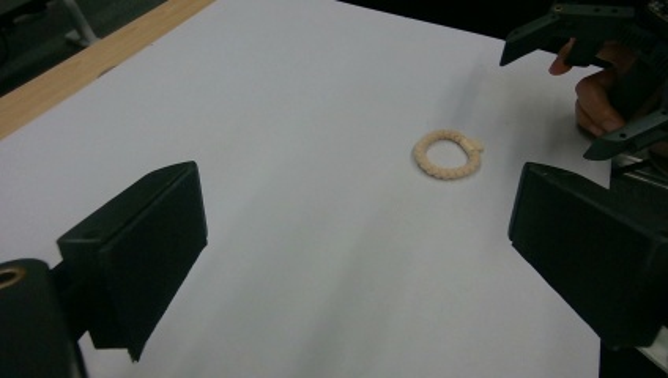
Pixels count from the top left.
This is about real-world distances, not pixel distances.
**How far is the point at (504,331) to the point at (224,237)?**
~20 cm.

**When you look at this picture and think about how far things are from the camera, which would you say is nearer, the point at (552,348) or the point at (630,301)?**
The point at (630,301).

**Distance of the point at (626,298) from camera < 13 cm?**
Yes.

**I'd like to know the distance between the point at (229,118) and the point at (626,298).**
~32 cm.

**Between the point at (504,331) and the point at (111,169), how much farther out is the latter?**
~8 cm.

